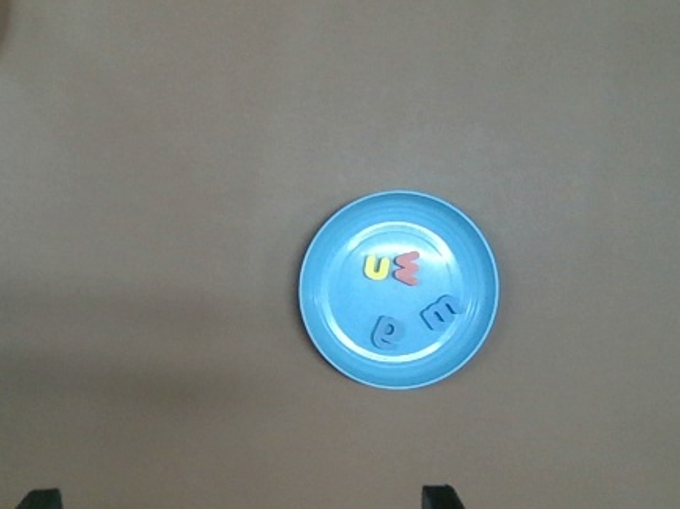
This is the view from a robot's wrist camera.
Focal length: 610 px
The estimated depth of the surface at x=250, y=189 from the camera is 24 inches.
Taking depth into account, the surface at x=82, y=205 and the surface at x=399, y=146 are 13 inches apart.
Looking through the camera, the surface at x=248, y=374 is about 25 inches away.
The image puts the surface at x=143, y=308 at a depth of 24 inches.
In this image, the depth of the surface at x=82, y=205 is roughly 24 inches.
